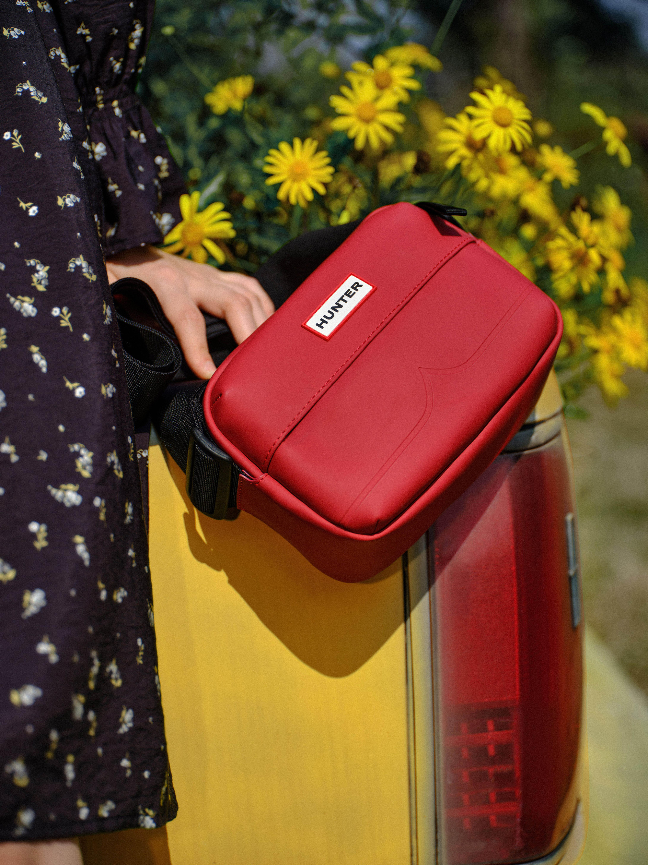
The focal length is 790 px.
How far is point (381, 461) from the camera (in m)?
0.403
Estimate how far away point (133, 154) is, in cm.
51.5
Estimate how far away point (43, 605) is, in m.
0.371
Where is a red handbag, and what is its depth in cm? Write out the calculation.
Position in the image: (376, 390)
Edge pixels: (254, 515), (503, 260)
Span in the image = √((503 − 254)² + (515 − 260)²) = 356 px
Actual span ≈ 19.0 cm
Depth = focal length × actual span / span in the image = 790 × 19.0 / 356 = 42.2 cm
